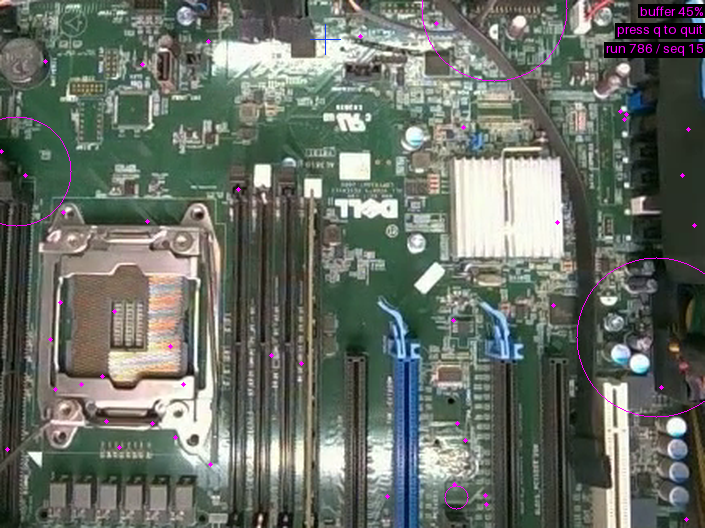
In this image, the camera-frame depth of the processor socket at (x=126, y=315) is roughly 0.266 meters.
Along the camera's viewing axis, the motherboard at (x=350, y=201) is 0.272 meters out.
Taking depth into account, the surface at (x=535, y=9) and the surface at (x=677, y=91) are 0.072 meters apart.
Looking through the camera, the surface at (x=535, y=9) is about 0.276 meters away.
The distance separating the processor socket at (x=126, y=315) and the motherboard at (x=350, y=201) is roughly 0.107 meters.
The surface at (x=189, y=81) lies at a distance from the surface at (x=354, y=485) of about 0.184 meters.
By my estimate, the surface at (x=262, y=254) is 0.266 meters from the camera.
